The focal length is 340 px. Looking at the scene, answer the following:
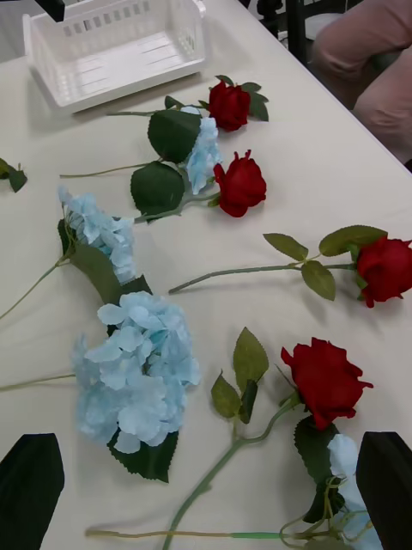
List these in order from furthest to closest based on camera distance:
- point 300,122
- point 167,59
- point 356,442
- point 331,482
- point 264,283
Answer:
1. point 167,59
2. point 300,122
3. point 264,283
4. point 356,442
5. point 331,482

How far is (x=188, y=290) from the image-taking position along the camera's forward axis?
0.473 m

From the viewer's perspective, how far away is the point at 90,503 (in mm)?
355

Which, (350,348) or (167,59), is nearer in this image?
(350,348)

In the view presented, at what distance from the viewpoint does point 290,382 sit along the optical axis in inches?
15.31

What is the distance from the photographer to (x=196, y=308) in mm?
456

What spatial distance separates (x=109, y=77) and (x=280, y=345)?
0.739 metres

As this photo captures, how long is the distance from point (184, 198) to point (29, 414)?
38.3cm

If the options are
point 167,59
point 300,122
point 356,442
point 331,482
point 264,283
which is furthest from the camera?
point 167,59

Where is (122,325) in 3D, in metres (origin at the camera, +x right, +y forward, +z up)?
(-0.085, 0.362, -0.053)

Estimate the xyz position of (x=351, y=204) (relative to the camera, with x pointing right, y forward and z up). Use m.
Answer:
(0.227, 0.509, 0.108)

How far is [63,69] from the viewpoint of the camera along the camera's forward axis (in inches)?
32.79

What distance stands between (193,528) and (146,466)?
0.245 ft

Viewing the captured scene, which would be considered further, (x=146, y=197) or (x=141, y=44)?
(x=141, y=44)

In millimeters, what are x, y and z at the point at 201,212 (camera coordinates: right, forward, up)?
(-1, 543, 102)

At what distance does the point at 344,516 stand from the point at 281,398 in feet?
0.437

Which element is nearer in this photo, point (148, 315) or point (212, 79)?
point (148, 315)

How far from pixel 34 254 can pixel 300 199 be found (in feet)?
1.430

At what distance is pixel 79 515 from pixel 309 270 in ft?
1.229

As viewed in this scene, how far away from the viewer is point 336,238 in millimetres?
402

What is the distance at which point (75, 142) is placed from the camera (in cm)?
69.1

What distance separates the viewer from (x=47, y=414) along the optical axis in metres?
0.410

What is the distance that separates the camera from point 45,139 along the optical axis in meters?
0.712
